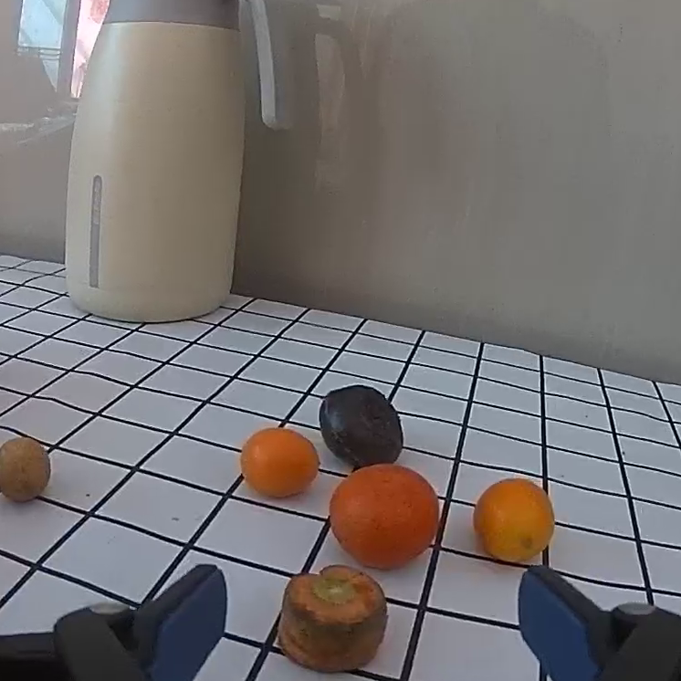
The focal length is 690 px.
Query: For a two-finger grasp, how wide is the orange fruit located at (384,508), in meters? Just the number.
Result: 0.041
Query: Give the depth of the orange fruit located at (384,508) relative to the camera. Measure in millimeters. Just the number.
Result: 252
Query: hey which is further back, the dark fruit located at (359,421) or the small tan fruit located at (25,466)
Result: dark fruit
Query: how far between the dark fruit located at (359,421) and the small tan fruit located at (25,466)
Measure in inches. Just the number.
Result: 6.1
